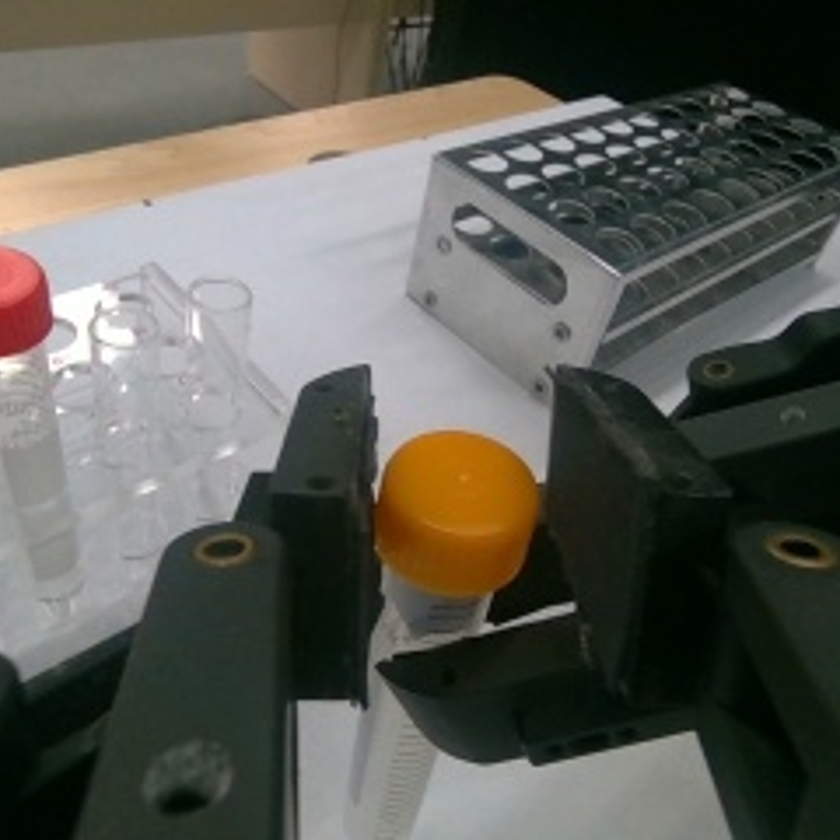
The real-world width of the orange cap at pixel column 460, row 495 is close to 1.9 centimetres.
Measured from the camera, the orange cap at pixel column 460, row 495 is 9.6 centimetres away.
